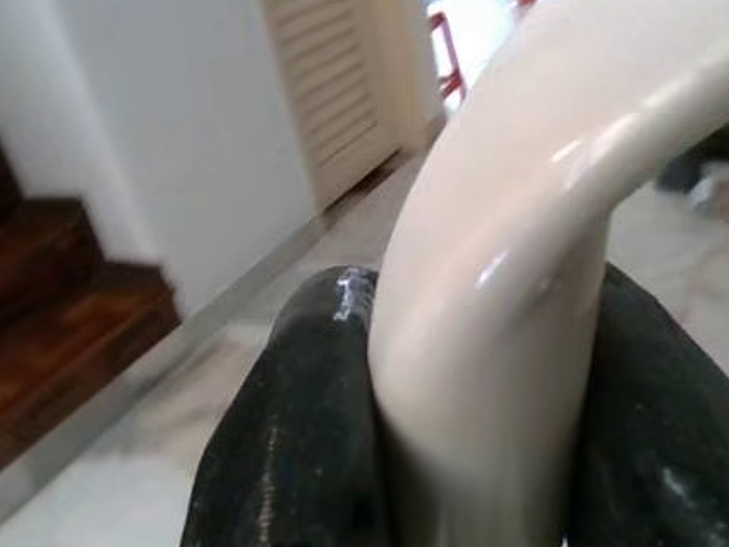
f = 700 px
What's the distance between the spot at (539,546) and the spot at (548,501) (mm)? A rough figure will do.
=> 8 millimeters.
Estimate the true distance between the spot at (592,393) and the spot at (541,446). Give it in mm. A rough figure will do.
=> 7 millimeters.
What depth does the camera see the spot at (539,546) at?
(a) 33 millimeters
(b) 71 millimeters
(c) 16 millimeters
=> (b) 71 millimeters
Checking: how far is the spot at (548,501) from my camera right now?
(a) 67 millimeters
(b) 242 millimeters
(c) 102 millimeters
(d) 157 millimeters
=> (a) 67 millimeters
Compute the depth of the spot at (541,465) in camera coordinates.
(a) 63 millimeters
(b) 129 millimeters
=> (a) 63 millimeters
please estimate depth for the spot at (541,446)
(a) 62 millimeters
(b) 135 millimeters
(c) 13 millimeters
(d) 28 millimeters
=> (a) 62 millimeters
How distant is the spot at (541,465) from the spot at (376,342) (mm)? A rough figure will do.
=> 19 millimeters.
